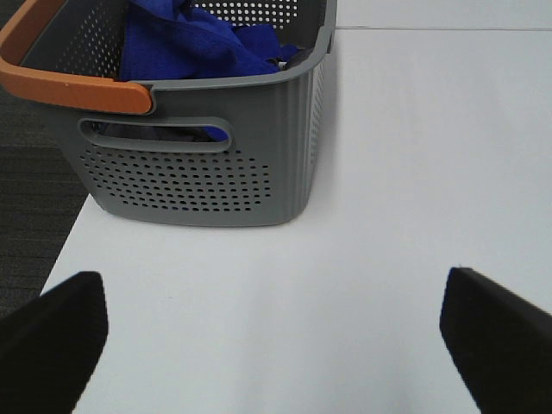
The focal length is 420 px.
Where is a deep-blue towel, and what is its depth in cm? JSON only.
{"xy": [185, 44], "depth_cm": 45.9}
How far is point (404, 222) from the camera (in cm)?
43.8
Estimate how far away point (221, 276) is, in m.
0.41
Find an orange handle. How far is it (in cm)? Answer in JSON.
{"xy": [72, 85], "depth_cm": 29.7}
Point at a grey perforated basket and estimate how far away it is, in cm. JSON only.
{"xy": [197, 178], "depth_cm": 37.5}
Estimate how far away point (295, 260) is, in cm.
41.6
